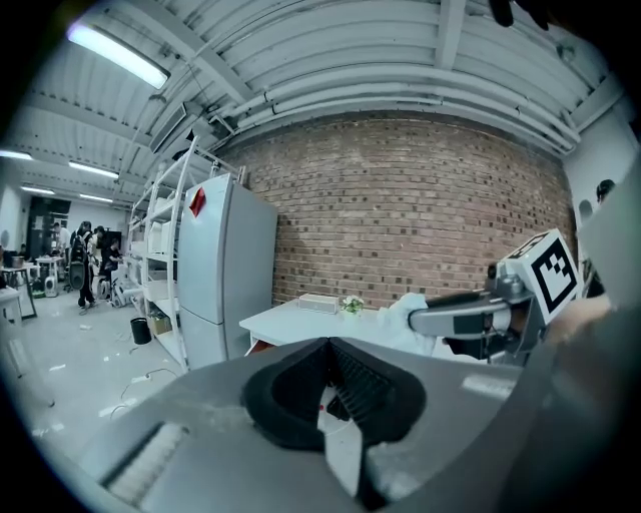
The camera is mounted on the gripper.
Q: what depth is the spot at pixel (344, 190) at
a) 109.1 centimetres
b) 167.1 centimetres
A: a
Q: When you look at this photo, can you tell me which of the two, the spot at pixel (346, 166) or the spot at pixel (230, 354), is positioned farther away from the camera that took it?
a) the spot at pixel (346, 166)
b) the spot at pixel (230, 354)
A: a
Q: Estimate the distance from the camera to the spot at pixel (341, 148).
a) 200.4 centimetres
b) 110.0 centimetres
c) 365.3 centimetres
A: b
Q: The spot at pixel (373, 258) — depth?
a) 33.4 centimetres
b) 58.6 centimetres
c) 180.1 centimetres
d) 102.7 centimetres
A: d
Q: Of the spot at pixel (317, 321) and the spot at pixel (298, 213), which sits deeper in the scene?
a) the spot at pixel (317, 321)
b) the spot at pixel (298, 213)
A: b
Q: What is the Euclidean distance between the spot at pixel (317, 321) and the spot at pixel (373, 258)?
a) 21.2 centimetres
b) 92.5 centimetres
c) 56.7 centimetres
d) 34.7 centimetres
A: c
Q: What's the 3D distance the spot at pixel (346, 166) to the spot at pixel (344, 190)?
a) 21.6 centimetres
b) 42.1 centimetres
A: a
